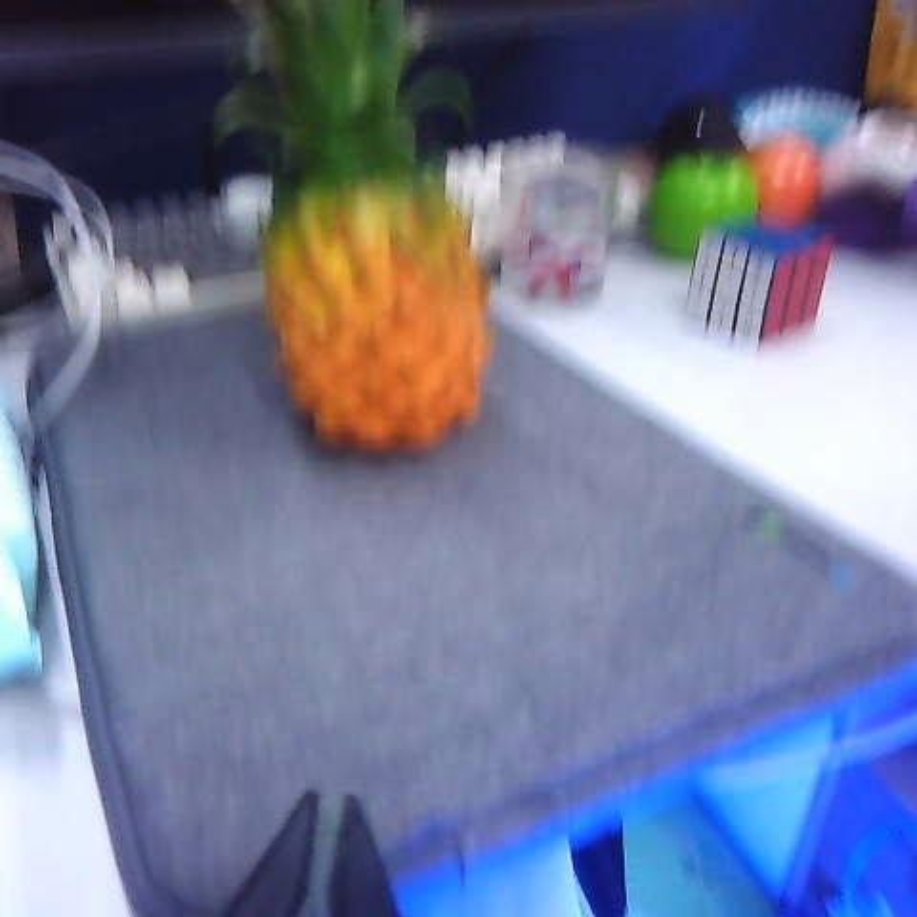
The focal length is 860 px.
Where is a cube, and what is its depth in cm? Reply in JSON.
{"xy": [761, 276], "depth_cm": 51.8}
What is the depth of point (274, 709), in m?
0.258
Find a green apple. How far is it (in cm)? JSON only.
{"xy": [705, 190], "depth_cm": 63.2}
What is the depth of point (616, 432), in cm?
40.9
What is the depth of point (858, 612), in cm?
28.6
